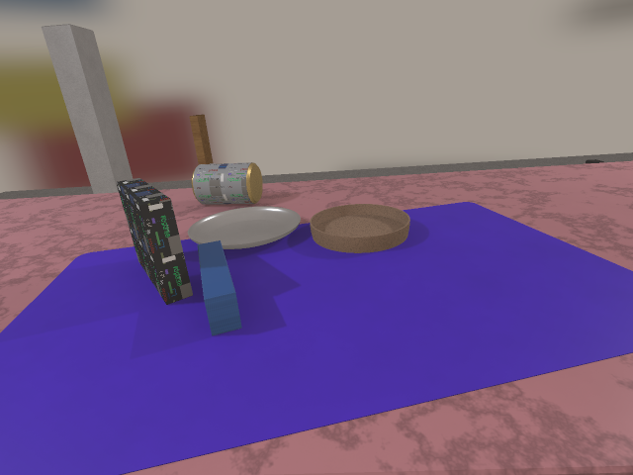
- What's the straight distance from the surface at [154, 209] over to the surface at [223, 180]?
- around 31 centimetres
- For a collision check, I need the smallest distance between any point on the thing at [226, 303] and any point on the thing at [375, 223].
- around 12 centimetres
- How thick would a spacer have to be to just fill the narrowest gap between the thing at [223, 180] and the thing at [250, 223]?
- around 5 centimetres
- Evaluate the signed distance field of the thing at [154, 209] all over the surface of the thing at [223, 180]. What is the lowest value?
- around 19 centimetres
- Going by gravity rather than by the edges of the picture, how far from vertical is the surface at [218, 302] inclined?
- around 0 deg
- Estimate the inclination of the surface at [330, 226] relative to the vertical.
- around 90 deg
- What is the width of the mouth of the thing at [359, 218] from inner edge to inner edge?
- around 13 centimetres
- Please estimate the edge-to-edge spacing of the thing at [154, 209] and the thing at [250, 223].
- around 4 centimetres
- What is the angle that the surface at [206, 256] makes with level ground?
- around 0 deg
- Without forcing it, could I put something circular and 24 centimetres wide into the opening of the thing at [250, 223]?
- nope
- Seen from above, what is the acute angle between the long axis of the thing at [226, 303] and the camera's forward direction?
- around 18 deg
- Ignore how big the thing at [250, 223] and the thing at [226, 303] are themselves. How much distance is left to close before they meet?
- around 3 centimetres
